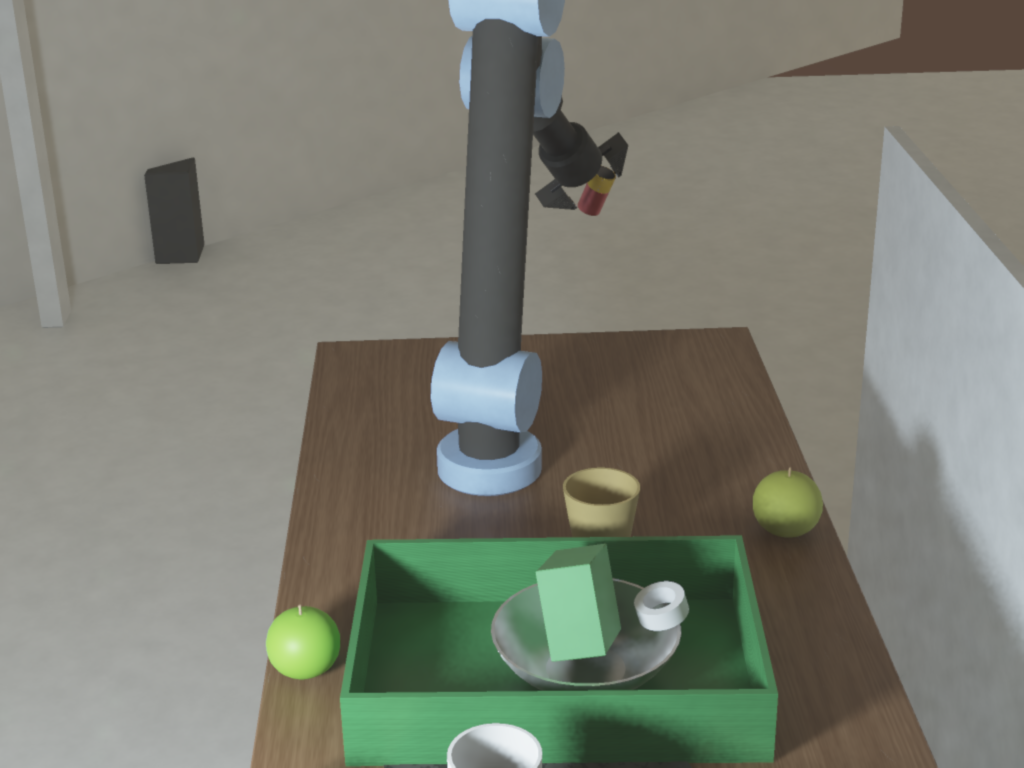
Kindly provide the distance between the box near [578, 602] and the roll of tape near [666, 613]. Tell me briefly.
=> About 0.3 ft.
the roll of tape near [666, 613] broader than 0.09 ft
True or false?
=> True
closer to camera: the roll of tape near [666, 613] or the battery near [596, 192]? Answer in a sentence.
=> It looks like the roll of tape is nearer.
